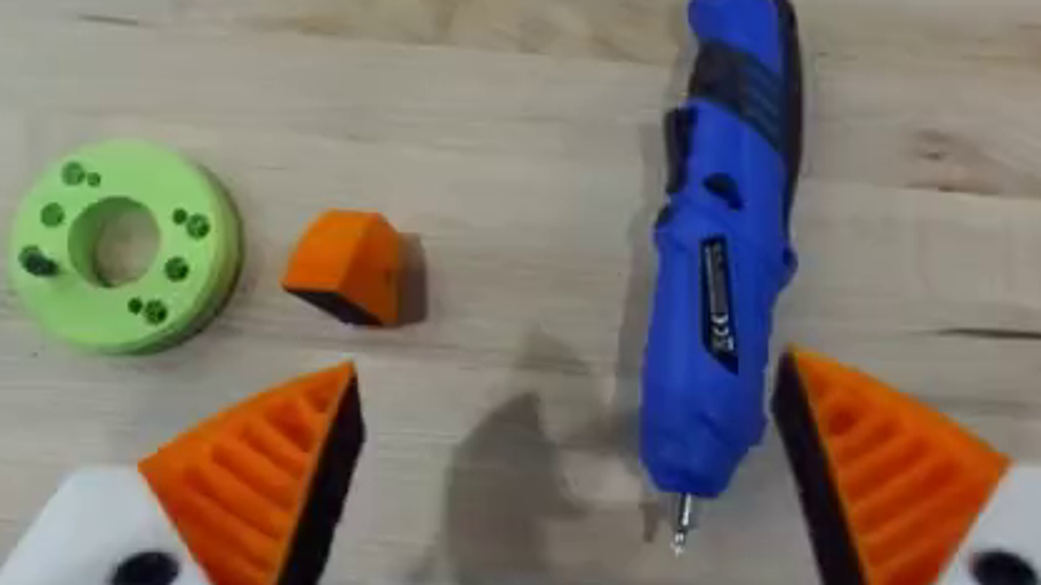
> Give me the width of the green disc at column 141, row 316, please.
about 9.1 cm
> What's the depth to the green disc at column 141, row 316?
about 36.9 cm
